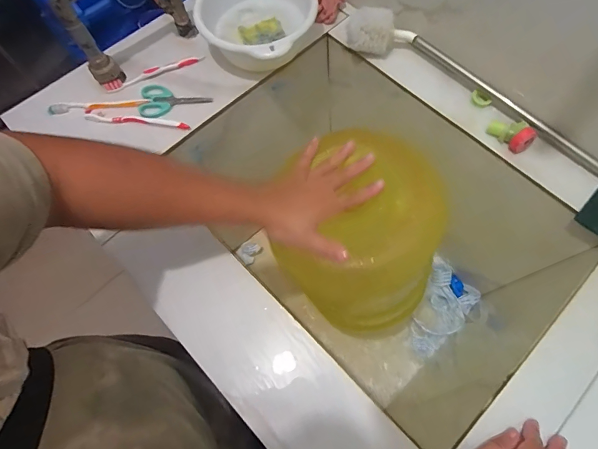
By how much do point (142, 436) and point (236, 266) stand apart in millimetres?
247

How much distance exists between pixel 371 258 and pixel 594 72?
40.2 centimetres

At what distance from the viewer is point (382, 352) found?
85.8 centimetres

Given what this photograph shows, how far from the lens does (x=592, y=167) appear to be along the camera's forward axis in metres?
0.550

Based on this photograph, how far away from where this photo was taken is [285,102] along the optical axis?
74.0cm

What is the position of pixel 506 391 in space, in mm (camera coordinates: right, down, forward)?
(258, 208, 456)

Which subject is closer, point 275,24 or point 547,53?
point 547,53

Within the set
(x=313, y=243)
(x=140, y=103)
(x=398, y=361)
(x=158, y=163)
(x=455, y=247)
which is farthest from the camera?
(x=455, y=247)

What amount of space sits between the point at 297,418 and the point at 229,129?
499 mm

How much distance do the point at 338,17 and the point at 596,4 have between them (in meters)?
0.413

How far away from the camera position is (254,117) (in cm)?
71.5

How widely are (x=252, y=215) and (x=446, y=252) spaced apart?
69.8 centimetres

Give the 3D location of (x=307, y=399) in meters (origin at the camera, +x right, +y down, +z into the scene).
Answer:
(0.010, 0.218, 0.467)

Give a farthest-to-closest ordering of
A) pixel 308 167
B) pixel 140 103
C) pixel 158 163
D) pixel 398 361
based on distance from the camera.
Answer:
pixel 398 361, pixel 140 103, pixel 308 167, pixel 158 163

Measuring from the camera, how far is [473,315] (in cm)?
85.8

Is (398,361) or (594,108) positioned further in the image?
(398,361)

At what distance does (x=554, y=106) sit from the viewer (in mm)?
555

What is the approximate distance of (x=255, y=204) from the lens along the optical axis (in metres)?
0.446

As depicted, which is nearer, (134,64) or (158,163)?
(158,163)

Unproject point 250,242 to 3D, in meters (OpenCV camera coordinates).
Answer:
(-0.125, 0.048, 0.976)

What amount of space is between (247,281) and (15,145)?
30.7 cm

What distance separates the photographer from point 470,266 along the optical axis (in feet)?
3.012

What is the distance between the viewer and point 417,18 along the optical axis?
645 millimetres
